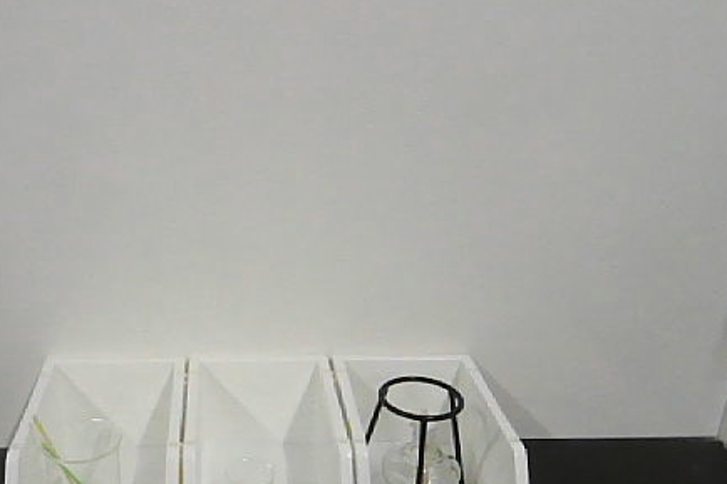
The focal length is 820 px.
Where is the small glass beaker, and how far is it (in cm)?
(252, 476), 88.0 cm
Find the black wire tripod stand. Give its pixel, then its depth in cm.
(448, 416), 92.5 cm
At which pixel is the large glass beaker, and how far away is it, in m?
(74, 458), 0.919 m
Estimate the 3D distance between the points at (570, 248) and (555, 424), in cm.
21.4
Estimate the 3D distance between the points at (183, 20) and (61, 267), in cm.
27.5
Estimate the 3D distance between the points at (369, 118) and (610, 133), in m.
0.246
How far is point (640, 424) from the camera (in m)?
0.971
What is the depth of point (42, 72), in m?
0.787
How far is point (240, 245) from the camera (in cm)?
86.4
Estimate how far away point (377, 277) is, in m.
0.878
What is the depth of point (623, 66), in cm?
80.3
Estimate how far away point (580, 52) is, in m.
0.794
